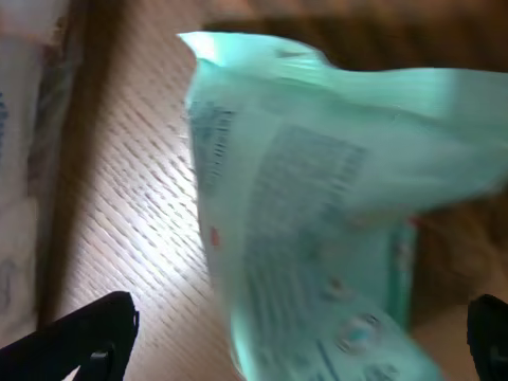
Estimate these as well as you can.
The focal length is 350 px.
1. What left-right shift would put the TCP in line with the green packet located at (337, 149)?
0.8cm right.
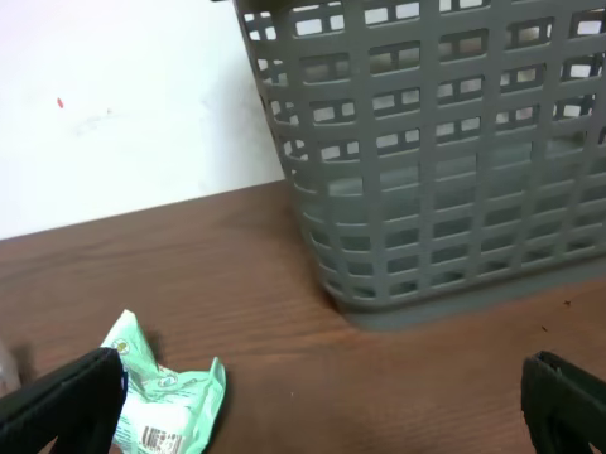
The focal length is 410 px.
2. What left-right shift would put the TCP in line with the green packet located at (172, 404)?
9.6cm left.
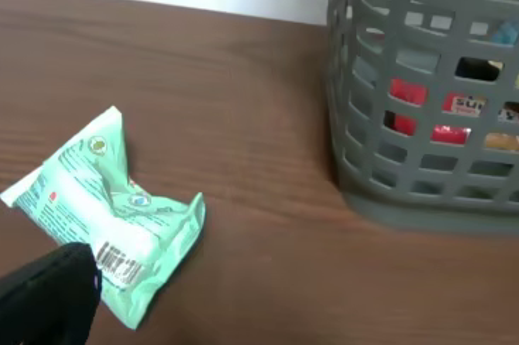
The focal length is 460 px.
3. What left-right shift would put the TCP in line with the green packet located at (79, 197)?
13.6cm left.
